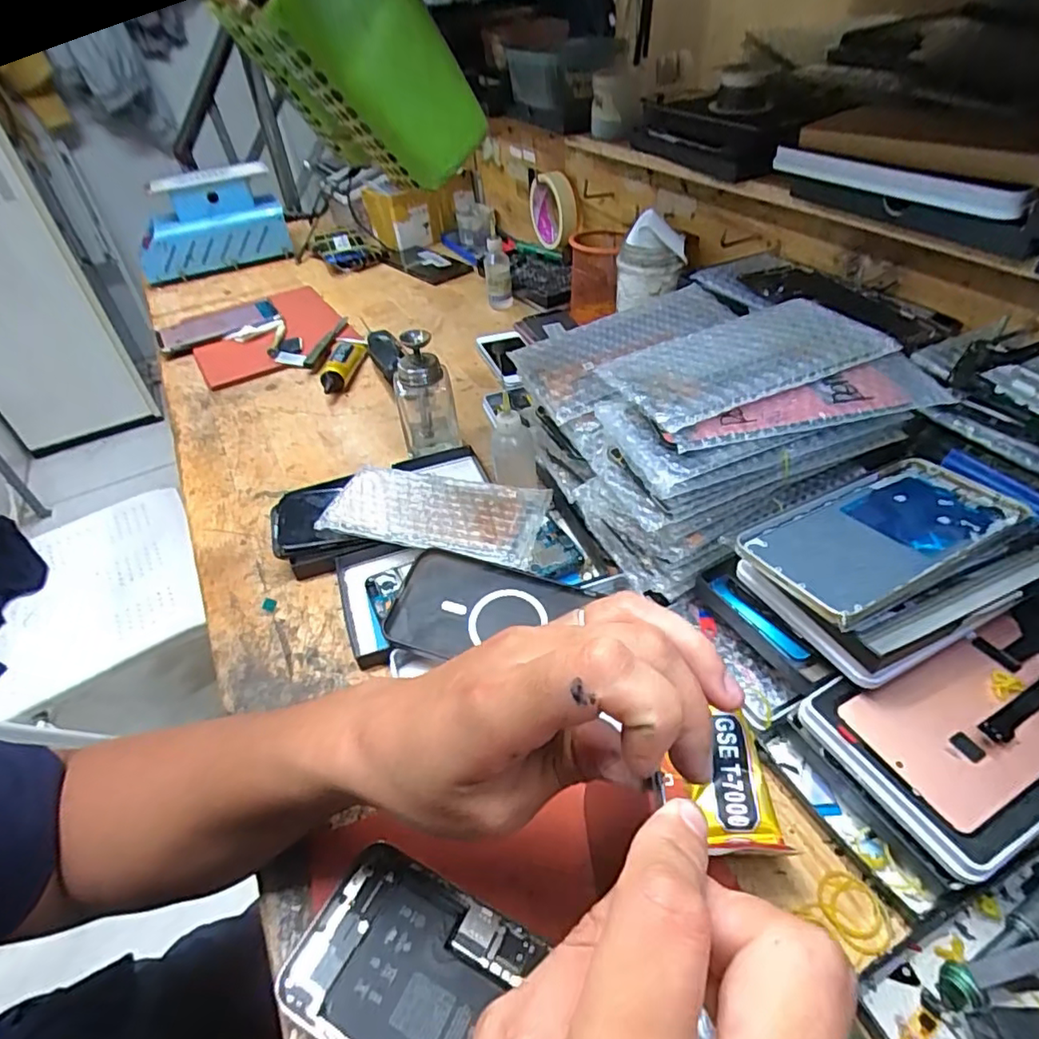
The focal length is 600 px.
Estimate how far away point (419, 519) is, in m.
0.487
